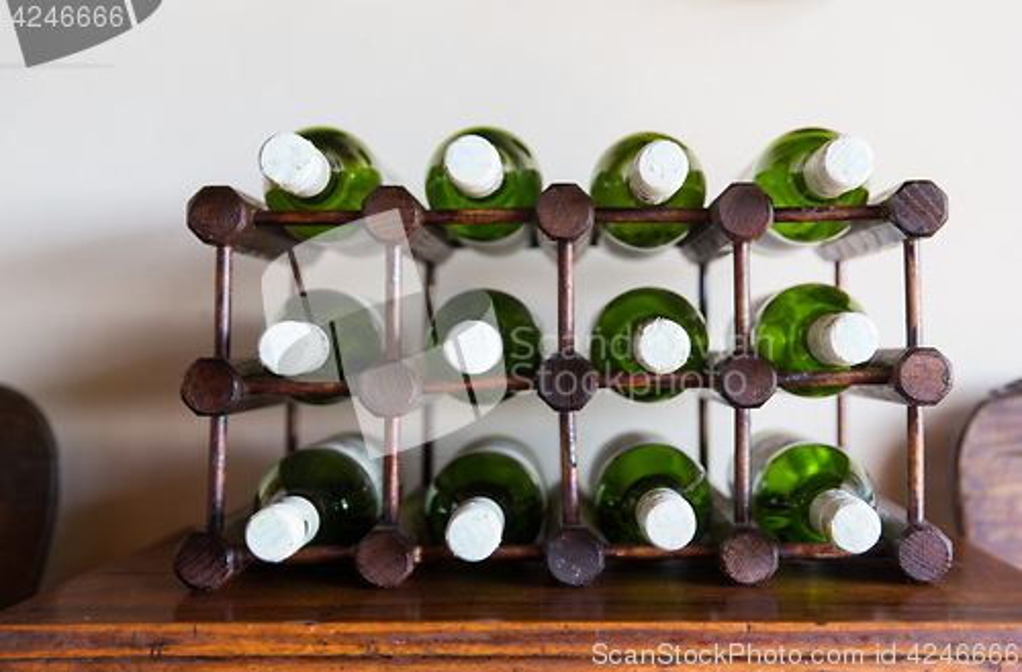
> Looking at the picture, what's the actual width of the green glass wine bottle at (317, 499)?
6.4cm
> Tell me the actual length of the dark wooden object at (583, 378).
40.7cm
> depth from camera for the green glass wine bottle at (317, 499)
44.9cm
